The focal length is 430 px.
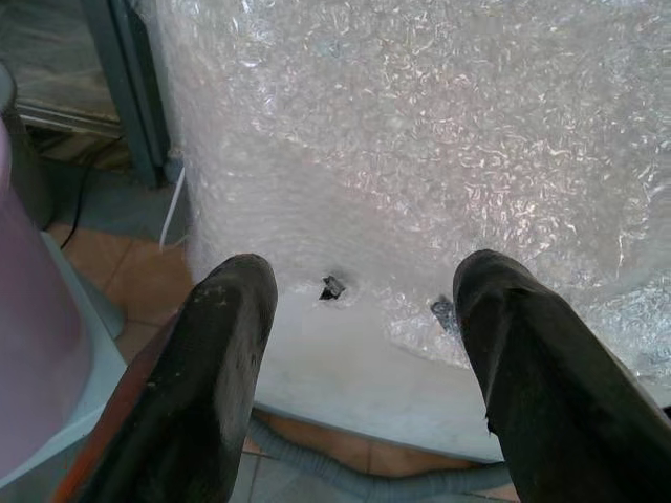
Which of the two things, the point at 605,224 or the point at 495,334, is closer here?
the point at 495,334

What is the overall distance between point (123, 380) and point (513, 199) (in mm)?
190

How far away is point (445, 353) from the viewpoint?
291mm

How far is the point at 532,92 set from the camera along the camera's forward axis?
0.174 m

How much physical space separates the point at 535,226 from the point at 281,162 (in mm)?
134

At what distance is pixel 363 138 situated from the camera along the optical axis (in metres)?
0.204

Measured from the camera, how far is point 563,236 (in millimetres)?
208

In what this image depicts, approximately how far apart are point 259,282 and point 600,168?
0.166 metres

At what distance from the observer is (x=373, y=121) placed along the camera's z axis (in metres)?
0.197

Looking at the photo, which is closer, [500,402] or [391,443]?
[500,402]

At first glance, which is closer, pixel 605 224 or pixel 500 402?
pixel 500 402

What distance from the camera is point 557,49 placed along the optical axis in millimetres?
162

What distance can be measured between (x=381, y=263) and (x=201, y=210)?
12.8 centimetres

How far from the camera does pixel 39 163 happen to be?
2.877ft

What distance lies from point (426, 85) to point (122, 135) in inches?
42.78

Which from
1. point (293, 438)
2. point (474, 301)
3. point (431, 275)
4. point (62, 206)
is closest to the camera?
point (474, 301)

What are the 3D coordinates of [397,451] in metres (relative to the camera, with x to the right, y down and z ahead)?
(0.109, 0.374, 0.781)

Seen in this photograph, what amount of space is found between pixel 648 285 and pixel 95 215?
102.2 cm

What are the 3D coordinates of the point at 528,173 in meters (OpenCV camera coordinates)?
(0.088, -0.035, 0.196)

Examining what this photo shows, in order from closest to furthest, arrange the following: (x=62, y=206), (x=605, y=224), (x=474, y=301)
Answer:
(x=474, y=301) < (x=605, y=224) < (x=62, y=206)

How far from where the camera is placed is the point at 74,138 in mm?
1055

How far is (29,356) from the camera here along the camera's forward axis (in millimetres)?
346

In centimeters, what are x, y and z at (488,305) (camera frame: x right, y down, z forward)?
(2.9, 1.1, 8.3)
